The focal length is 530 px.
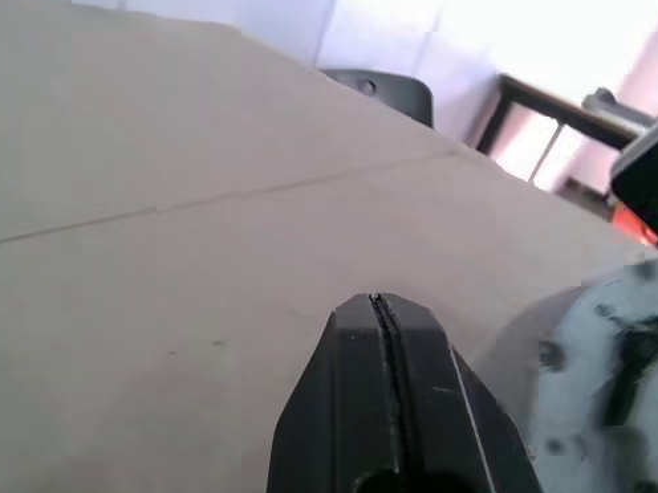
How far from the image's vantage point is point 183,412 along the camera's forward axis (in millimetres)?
145

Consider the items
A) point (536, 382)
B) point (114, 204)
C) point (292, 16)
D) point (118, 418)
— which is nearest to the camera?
point (536, 382)

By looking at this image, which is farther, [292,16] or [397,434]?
[292,16]

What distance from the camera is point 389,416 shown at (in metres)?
0.062

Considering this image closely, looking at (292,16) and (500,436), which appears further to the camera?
(292,16)

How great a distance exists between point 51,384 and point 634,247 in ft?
1.607

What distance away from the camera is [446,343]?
75 millimetres

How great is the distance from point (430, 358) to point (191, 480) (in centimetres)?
8.6

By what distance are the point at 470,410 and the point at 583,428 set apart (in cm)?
5.0

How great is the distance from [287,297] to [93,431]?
0.097 metres

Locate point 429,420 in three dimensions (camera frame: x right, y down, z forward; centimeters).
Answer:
(1.2, 2.1, 6.1)

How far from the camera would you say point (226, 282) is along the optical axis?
0.686 ft

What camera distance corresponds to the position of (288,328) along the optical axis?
0.196m

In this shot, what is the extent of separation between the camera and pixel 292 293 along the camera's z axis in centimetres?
21.7

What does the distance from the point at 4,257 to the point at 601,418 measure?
18.7 centimetres

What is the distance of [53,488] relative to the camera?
115 mm

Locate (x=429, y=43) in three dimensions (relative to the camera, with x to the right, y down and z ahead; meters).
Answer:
(0.218, -0.445, 1.148)

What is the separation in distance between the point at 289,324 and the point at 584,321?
11.2 centimetres

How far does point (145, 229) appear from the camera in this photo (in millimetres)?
225

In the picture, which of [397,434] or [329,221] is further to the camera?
[329,221]

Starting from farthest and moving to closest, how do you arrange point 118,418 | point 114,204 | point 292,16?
point 292,16 > point 114,204 > point 118,418

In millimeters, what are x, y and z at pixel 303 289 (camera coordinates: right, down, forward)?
(-11, 19, 223)

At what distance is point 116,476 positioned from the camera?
0.122m
